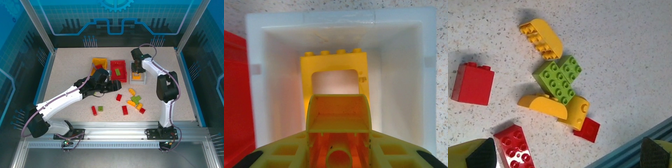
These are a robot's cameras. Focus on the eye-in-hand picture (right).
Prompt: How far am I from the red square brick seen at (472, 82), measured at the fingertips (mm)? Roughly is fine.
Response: Around 176mm to the red square brick seen at (472, 82).

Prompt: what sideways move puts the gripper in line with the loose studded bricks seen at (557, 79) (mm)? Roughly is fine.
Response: 16mm to the left, more or less.

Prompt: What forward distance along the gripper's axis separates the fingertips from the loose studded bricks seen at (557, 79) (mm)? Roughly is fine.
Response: Approx. 210mm.

